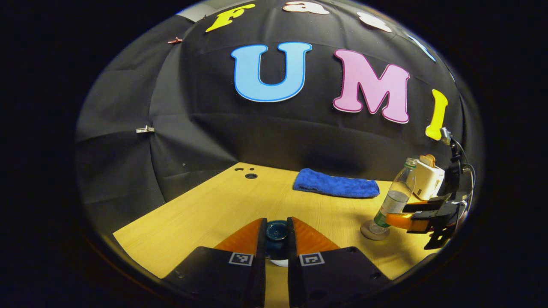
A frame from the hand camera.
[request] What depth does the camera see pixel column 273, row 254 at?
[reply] 93 mm
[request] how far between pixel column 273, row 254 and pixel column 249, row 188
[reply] 397 mm
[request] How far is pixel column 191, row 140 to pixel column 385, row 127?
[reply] 915 mm
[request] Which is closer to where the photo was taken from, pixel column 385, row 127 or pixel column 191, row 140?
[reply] pixel column 385, row 127
